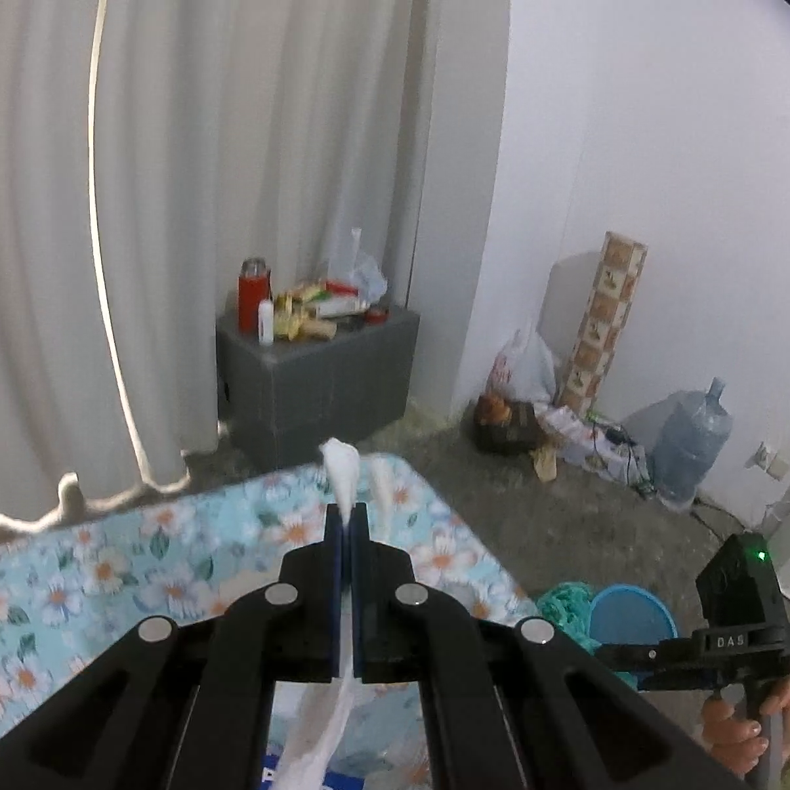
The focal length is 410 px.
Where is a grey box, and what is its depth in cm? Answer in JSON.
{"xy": [288, 395], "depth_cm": 98.1}
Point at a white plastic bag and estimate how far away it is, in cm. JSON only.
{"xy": [521, 371], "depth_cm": 140.4}
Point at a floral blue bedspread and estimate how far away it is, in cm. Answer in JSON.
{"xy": [41, 605], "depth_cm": 28.9}
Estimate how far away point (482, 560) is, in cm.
41.2
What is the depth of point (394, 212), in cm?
128.9
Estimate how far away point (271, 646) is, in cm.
6.7
